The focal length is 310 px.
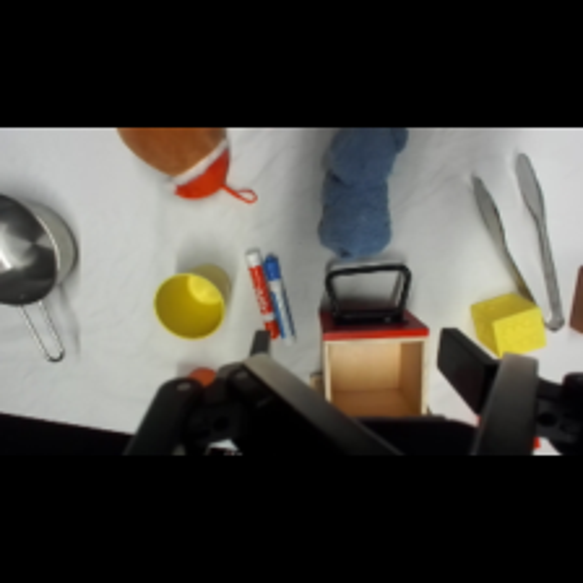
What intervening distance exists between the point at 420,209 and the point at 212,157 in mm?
254

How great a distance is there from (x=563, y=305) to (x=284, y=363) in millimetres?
392

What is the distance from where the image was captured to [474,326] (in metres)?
0.44

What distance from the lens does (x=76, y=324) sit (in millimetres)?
454

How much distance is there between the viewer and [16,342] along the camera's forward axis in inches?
18.37

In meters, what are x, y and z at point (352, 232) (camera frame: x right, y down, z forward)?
(0.067, -0.070, 0.351)

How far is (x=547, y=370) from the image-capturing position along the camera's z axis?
0.46 meters

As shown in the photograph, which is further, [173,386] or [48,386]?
[48,386]

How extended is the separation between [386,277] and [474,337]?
15.9 centimetres

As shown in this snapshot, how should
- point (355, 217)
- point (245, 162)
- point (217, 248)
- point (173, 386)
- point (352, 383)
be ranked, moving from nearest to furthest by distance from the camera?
point (173, 386) < point (355, 217) < point (245, 162) < point (217, 248) < point (352, 383)

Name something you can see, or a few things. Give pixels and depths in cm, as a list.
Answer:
- blue cloth (360, 188): 33.4 cm
- yellow cup (191, 303): 42.2 cm
- metal pot (27, 253): 42.0 cm
- yellow block (506, 321): 38.1 cm
- orange-brown bowl (180, 154): 31.7 cm
- drawer (373, 368): 45.4 cm

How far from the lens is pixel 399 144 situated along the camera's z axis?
312mm

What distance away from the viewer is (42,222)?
367mm

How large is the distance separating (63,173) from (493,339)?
574 millimetres

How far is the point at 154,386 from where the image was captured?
484 millimetres

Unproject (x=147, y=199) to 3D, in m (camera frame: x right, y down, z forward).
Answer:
(-0.183, -0.121, 0.395)

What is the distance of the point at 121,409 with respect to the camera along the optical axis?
0.50 meters
